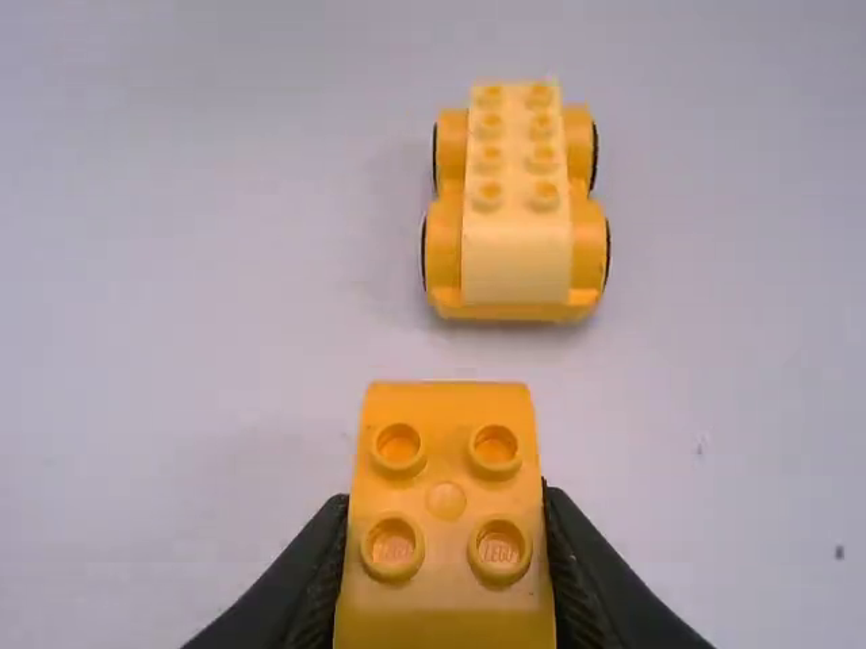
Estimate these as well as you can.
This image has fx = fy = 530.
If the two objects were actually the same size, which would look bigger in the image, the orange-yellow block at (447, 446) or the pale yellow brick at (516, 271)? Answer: the orange-yellow block
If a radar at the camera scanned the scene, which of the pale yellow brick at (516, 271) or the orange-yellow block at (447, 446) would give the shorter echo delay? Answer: the orange-yellow block
